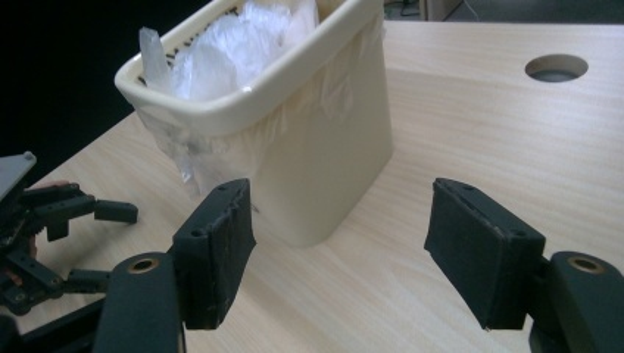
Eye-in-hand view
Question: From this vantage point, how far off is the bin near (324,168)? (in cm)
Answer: 22.4 cm.

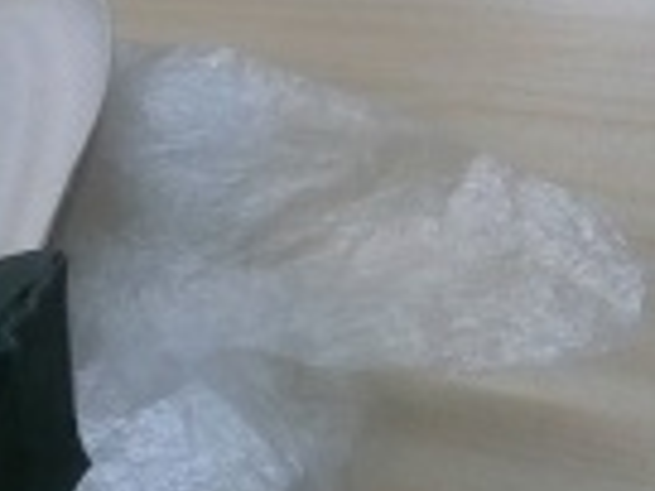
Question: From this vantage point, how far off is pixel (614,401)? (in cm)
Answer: 19.3 cm.

